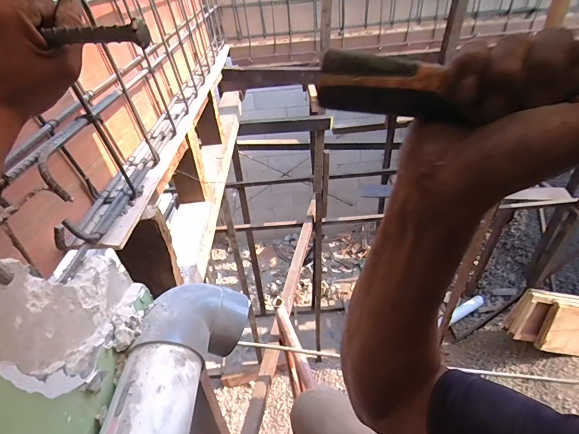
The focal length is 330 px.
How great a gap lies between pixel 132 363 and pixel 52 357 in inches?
4.23

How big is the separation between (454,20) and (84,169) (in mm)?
1624

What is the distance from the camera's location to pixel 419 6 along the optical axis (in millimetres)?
1872

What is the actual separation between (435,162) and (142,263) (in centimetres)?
67.5

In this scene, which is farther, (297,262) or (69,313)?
(297,262)

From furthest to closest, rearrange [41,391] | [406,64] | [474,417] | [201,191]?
[201,191] > [41,391] > [474,417] > [406,64]

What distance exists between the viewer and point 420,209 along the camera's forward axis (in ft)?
0.677

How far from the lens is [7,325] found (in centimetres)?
34.3

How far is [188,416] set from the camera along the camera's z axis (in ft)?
1.493

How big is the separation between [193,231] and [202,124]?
21.98 inches

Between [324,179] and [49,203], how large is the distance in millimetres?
1644

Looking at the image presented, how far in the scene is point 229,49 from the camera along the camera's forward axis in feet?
6.148

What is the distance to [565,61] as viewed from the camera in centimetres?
16.4

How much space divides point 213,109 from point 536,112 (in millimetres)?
1293

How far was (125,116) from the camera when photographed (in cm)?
80.9

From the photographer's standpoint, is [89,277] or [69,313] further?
[89,277]

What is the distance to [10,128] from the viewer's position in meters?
0.247

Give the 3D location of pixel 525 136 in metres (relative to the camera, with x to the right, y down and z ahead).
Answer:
(0.115, -0.039, 0.162)

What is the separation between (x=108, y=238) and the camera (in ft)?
1.830

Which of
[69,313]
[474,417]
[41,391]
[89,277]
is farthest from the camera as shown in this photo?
[89,277]

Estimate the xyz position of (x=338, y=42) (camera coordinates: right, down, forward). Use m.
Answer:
(0.282, -1.005, 1.927)

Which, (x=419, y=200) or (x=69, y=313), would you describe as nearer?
(x=419, y=200)

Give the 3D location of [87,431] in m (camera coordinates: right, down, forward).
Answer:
(-0.259, 0.275, 0.428)
